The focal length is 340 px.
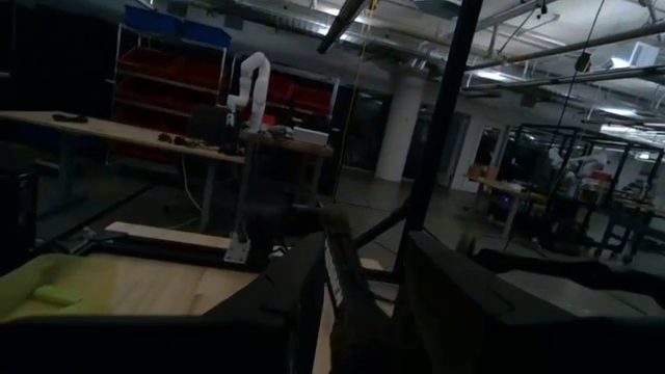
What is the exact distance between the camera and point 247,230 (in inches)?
31.44

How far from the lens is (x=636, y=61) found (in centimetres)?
366.2

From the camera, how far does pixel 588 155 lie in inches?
167.11

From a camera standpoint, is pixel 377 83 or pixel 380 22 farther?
pixel 377 83

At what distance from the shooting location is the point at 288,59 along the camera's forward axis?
453.3 centimetres

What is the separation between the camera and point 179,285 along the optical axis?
692 mm

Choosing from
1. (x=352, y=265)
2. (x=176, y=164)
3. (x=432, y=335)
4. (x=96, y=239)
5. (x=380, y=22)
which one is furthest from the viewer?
(x=380, y=22)

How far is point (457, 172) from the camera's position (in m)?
5.338

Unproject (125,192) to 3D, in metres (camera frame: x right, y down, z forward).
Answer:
(-2.026, 0.027, 3.229)

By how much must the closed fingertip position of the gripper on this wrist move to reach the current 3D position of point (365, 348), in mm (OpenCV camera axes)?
(17, 120, 183)

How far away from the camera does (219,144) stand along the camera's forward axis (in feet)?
9.311

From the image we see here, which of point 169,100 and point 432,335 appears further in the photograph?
point 169,100

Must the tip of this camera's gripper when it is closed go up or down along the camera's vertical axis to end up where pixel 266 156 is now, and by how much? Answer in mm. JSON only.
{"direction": "up", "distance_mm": 302}

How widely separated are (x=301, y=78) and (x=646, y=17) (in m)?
3.282

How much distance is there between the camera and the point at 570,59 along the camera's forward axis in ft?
13.787

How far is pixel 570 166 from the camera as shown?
4.326 metres

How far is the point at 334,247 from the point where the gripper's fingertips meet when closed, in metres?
0.346

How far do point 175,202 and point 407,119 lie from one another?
348.7 cm

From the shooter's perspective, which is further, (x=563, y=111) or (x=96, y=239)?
(x=563, y=111)

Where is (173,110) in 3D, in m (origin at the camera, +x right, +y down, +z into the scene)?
(-1.658, -0.813, 3.431)

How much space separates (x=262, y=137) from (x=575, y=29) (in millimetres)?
3476

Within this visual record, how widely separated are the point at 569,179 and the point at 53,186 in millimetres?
5694

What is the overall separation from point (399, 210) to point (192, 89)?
129.41 inches

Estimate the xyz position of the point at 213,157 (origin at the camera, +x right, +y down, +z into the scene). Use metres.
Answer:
(-0.935, -0.251, 2.591)

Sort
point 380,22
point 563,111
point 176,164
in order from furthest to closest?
point 563,111
point 380,22
point 176,164

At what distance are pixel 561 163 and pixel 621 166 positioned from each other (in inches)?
24.32

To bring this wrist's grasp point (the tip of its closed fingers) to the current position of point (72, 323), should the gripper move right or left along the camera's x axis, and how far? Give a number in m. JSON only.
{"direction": "left", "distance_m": 0.038}
